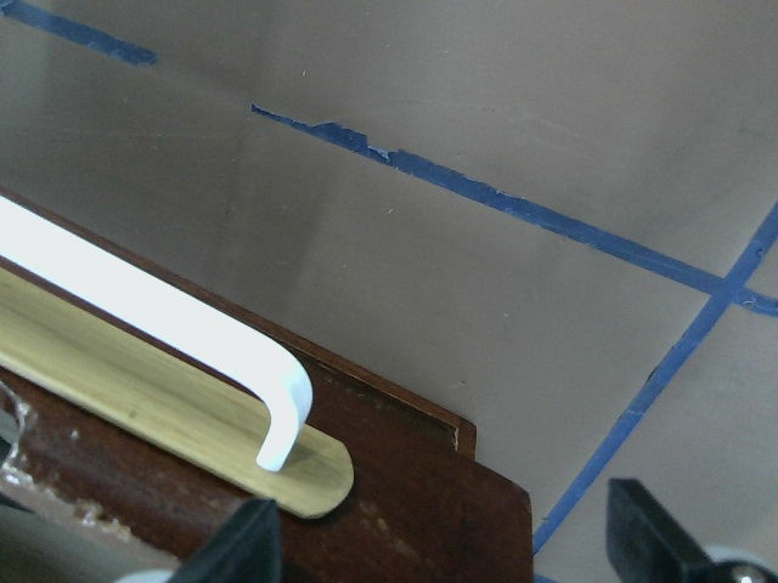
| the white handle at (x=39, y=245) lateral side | Left. |
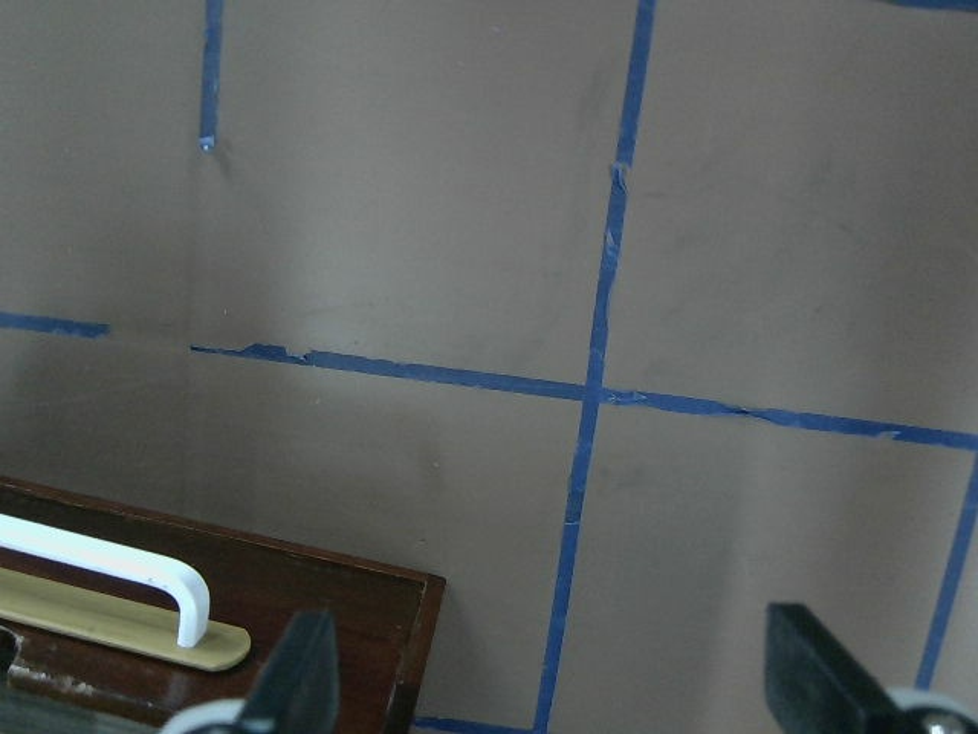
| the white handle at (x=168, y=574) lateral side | Left. |
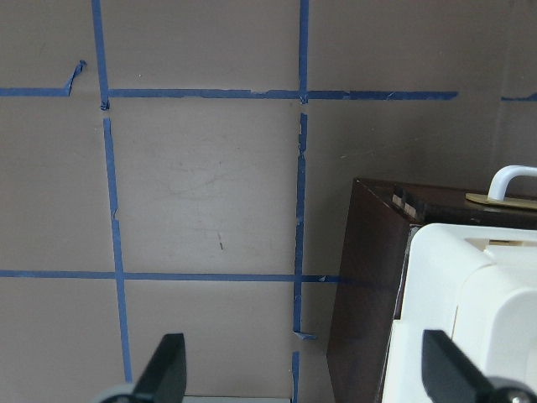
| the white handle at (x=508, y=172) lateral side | Right. |
